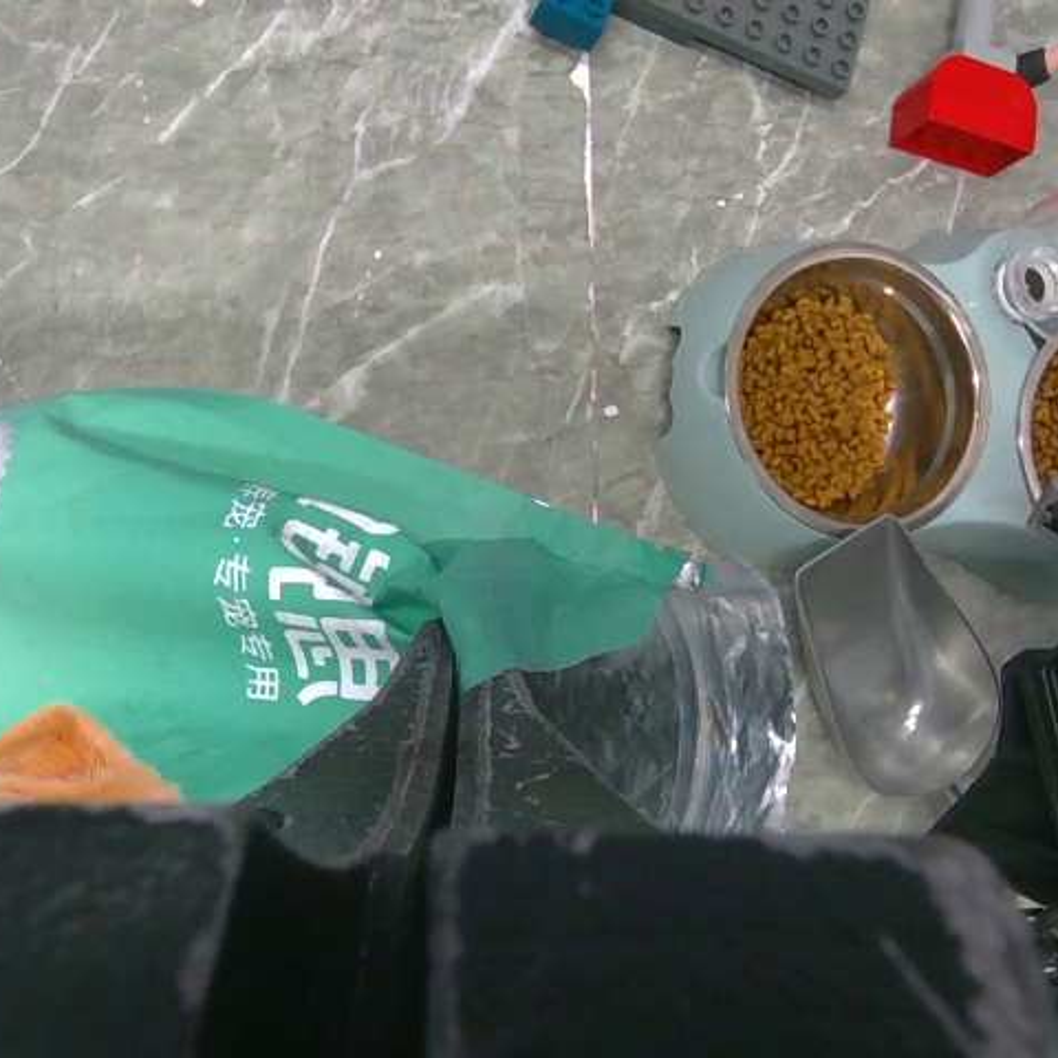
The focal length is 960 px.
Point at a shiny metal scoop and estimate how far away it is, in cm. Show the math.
Position in the image: (900, 671)
Opposite edges: (822, 709), (966, 620)
Size in pixels = sqrt((966 - 822)**2 + (709 - 620)**2) = 169 px
Physical size ~ 7.7 cm
Depth = focal length * physical size / size in pixels = 960 * 7.7 / 169 = 43.7 cm
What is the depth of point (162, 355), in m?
0.400
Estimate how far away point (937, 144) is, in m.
0.488
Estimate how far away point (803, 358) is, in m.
0.437
